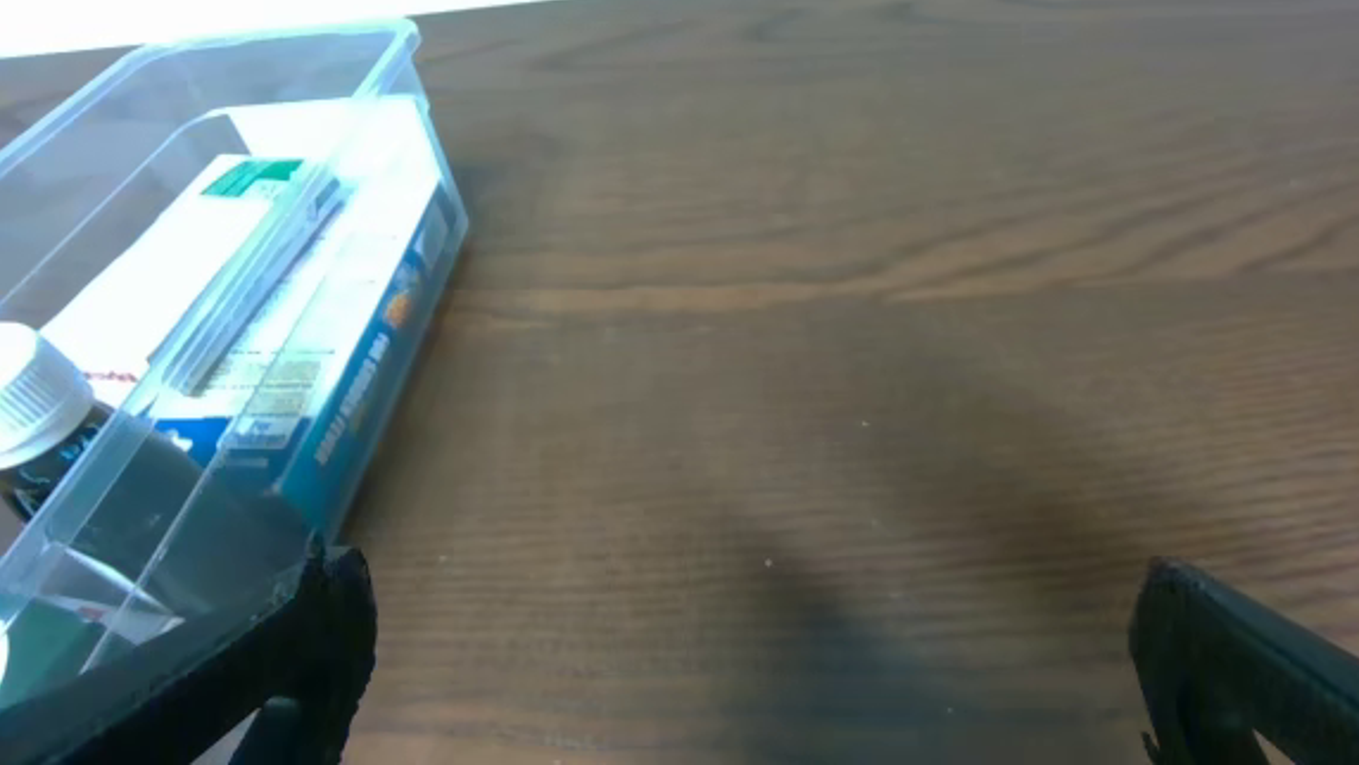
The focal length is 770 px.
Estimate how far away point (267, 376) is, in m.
0.27
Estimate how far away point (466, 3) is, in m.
0.58
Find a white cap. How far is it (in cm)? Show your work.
Location: (41, 383)
Endpoints: (45, 338), (45, 452)
Apparent size = 452 - 338 = 114 px
Actual size ~ 2.6 cm
Distance = focal length * actual size / apparent size = 770 * 2.6 / 114 = 17.6 cm
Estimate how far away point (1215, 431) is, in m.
0.26
